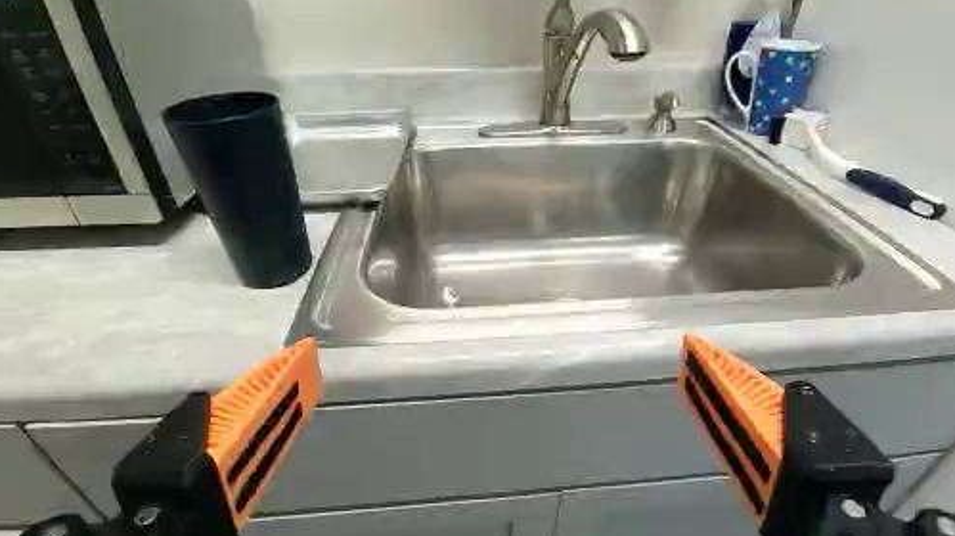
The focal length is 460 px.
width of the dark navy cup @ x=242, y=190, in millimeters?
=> Looks like 82mm.
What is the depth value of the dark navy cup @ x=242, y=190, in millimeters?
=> 383mm from the camera.
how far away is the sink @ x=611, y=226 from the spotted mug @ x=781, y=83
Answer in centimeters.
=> roughly 34.9cm
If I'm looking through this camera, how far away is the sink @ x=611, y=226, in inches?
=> About 32.5in.
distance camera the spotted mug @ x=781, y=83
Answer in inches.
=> The depth is 28.4in.
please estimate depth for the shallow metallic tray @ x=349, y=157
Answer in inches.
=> 27.1in, roughly.
